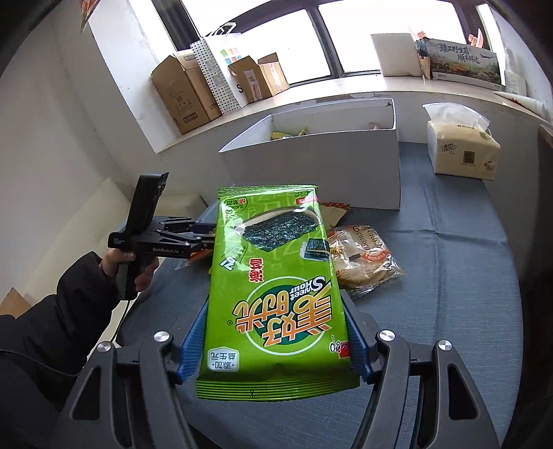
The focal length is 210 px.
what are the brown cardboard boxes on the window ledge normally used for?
they're for storing or shipping things.
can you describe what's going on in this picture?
a bright green snack packet is up close between two dark gripper fingers, above a dark blue-grey table with a big pale box and a clear-wrapped packet on it. a person's arm in a black sleeve reaches in from the left, holding a black device. cardboard boxes and other things sit on a ledge by the windows at the back.
How far away from the viewer does the green seaweed packet at column 272, row 276 sit? Use cm.
Around 10.7 centimetres
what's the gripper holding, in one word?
packet
